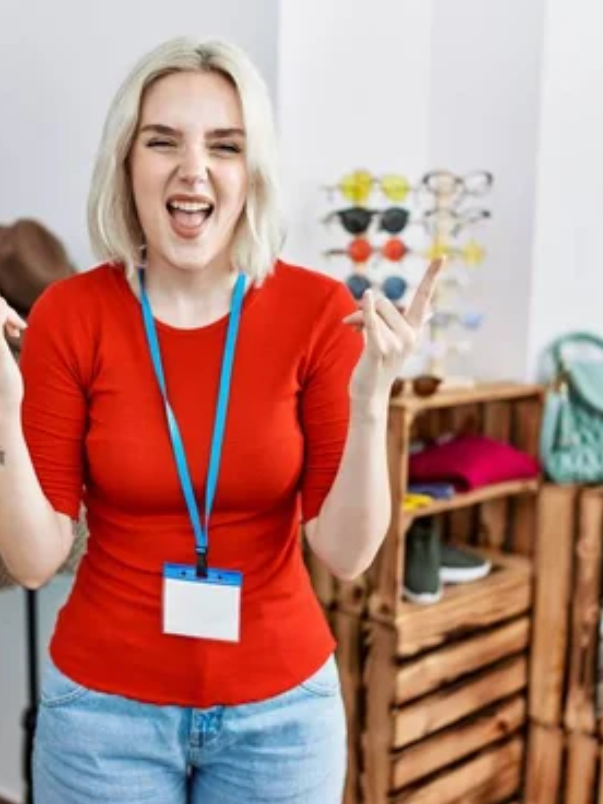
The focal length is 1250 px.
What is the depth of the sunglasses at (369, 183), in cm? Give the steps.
Opposite edges: (334, 187), (411, 187)
Actual size ≈ 14.3 cm
Apparent size = 411 - 334 = 77 px
Distance = focal length · actual size / apparent size = 1250 · 14.3 / 77 = 232.1 cm
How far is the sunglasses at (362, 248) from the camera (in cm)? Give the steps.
Opposite edges: (327, 251), (410, 251)
Actual size ≈ 15.4 cm
Apparent size = 410 - 327 = 83 px
Distance = focal length · actual size / apparent size = 1250 · 15.4 / 83 = 231.9 cm
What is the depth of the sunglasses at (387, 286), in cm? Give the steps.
Opposite edges: (345, 281), (408, 285)
Actual size ≈ 11.8 cm
Apparent size = √((408 - 345)² + (285 - 281)²) = 63 px
Distance = focal length · actual size / apparent size = 1250 · 11.8 / 63 = 234.1 cm
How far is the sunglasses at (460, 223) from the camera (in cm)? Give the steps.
Opposite edges: (421, 220), (490, 218)
Actual size ≈ 13.5 cm
Apparent size = √((490 - 421)² + (220 - 218)²) = 69 px
Distance = focal length · actual size / apparent size = 1250 · 13.5 / 69 = 244.6 cm
